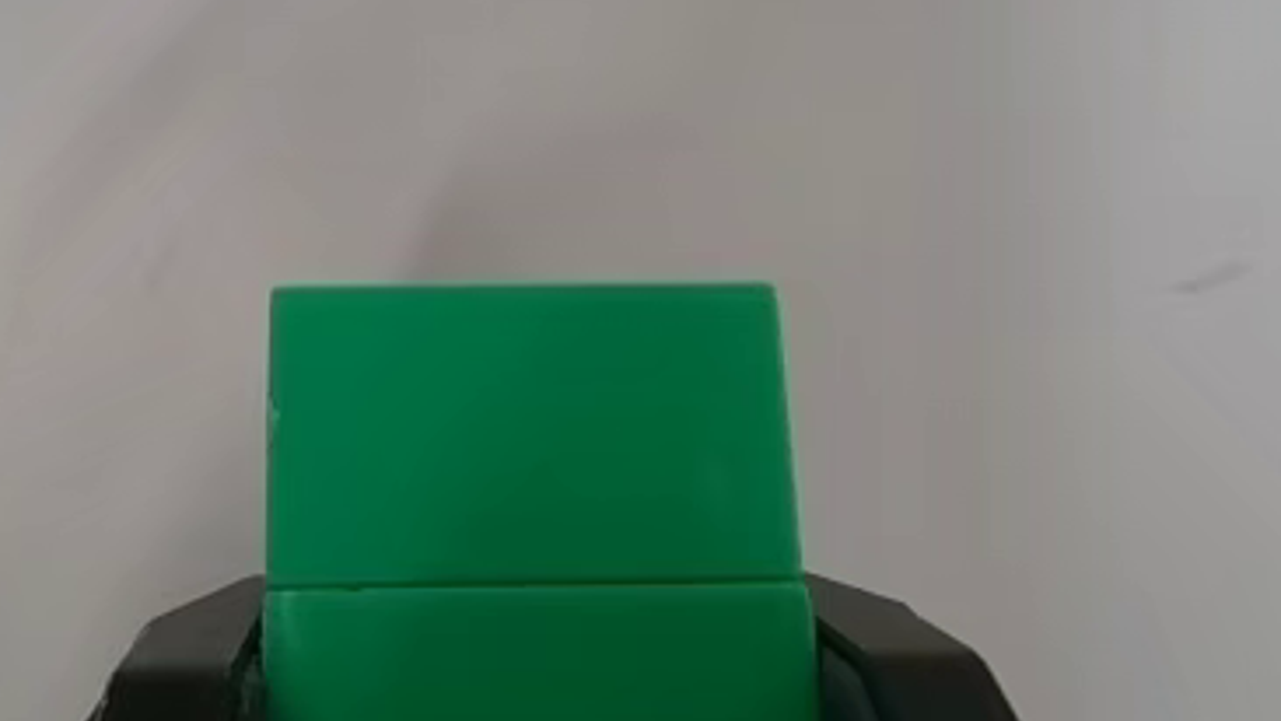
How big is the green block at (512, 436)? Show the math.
Actual size ≈ 3.1 cm
Opposite edges: (270, 438), (784, 434)
Apparent size = √((784 − 270)² + (438 − 434)²) = 514 px
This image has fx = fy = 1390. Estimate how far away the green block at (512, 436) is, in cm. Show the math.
Depth = focal length × actual size / apparent size = 1390 × 3.1 / 514 = 8.4 cm
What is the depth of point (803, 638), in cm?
8.0
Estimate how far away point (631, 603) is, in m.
0.080
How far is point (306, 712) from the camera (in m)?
0.079
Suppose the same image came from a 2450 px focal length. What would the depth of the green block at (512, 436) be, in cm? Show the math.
Depth = focal length × actual size / apparent size = 2450 × 3.1 / 514 = 14.8 cm
